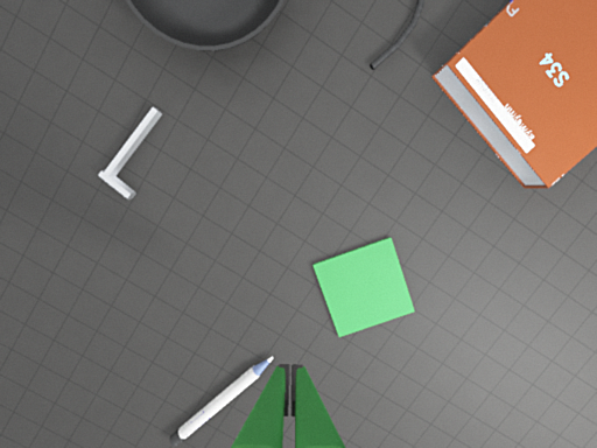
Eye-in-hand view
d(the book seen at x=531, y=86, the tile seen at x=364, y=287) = 209 millimetres
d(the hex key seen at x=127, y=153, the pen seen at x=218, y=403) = 245 millimetres
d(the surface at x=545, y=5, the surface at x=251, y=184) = 265 millimetres
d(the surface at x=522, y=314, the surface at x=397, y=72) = 257 millimetres
